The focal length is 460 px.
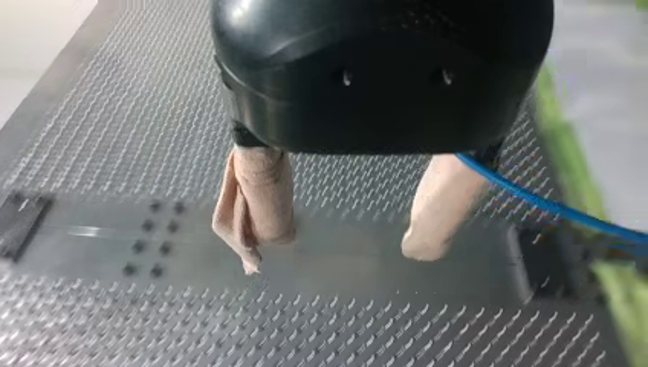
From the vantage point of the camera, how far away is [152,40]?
82.2cm

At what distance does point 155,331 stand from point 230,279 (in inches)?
3.59

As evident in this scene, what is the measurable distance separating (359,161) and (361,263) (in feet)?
0.555

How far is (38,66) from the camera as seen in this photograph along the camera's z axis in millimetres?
1816

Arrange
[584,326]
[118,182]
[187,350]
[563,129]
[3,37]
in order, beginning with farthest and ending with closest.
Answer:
1. [3,37]
2. [563,129]
3. [118,182]
4. [584,326]
5. [187,350]

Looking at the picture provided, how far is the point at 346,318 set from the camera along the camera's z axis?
49.2 cm

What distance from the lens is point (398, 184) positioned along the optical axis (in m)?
0.624

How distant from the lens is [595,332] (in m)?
0.497

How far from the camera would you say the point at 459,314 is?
0.505m

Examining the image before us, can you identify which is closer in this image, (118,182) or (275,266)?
(275,266)

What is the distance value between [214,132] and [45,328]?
32.8cm

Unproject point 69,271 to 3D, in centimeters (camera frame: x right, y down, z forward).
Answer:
(-28.7, 8.1, 51.5)

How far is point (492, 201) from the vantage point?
0.613 meters

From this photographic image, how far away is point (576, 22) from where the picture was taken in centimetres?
93.6

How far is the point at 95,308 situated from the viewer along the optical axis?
0.488 meters

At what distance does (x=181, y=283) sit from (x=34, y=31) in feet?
5.453

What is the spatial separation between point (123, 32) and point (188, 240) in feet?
1.619

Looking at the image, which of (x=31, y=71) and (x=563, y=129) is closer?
(x=563, y=129)

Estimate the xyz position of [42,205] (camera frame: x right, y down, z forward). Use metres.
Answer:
(-0.350, 0.009, 0.568)

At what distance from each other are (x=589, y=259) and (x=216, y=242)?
44.4 cm

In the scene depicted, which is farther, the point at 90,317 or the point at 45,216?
the point at 45,216

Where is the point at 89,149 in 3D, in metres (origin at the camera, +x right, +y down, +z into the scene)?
(-0.329, -0.067, 0.640)

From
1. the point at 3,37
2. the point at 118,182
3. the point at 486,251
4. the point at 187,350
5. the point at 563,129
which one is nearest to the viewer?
the point at 187,350
